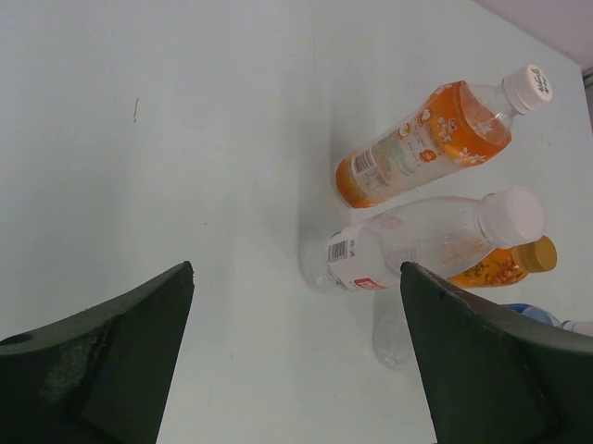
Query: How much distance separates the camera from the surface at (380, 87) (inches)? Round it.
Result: 19 in
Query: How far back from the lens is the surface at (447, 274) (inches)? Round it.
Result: 10 in
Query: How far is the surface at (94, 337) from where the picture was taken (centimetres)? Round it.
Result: 8 cm
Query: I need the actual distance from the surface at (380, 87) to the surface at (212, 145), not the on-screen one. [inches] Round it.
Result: 10 in
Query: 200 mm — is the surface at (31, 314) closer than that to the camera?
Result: no
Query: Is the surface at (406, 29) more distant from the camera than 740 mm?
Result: no
